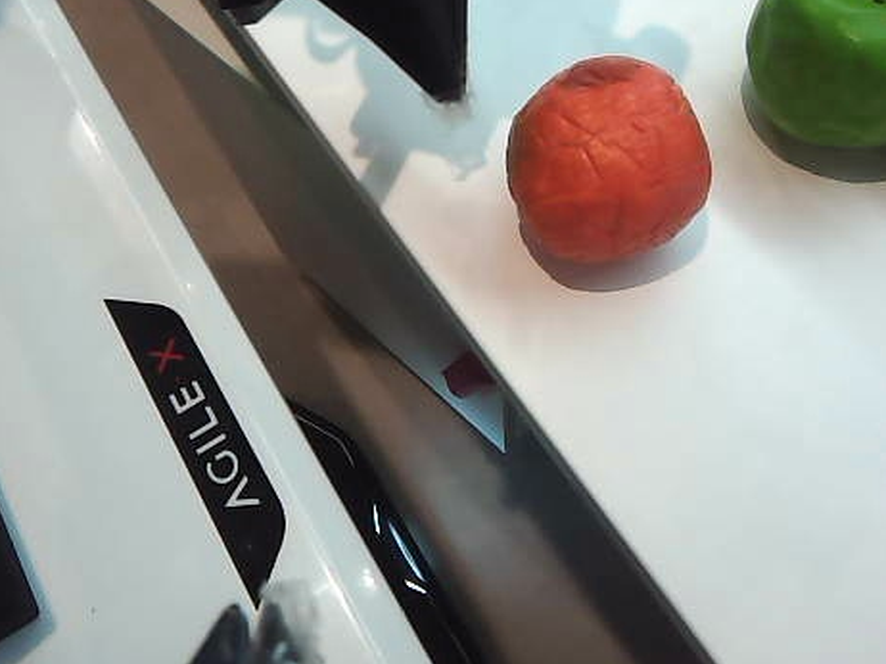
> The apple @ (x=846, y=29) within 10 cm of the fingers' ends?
No
